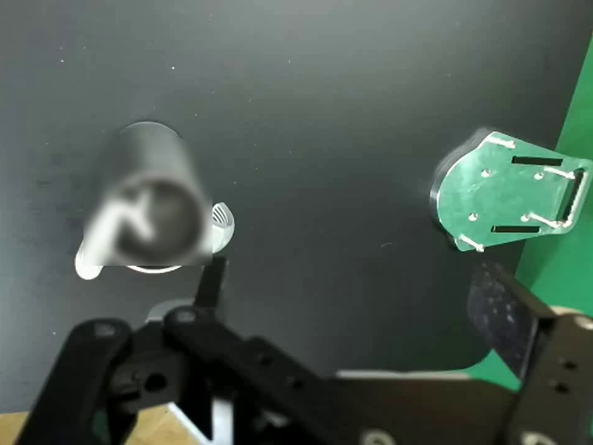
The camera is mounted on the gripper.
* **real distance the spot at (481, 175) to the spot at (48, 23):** 24 inches
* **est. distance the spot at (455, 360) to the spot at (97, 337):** 34 inches
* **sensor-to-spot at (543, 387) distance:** 3 inches
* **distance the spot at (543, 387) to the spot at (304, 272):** 24 inches
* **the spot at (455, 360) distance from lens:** 34 inches
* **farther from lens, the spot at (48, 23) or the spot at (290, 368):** The spot at (48, 23)
